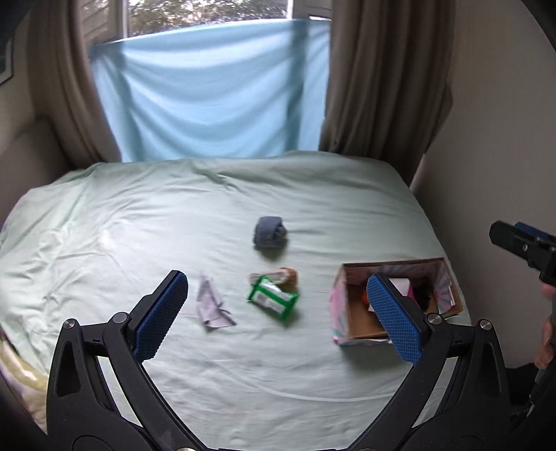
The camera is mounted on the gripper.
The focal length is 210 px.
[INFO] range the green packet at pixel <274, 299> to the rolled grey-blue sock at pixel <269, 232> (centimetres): 18
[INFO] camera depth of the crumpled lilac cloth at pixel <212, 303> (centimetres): 47
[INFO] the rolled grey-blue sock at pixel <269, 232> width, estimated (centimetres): 9
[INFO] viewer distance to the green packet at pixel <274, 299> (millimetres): 454
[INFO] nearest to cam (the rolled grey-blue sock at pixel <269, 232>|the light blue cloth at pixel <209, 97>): rolled grey-blue sock
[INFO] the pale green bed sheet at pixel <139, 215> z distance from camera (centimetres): 64
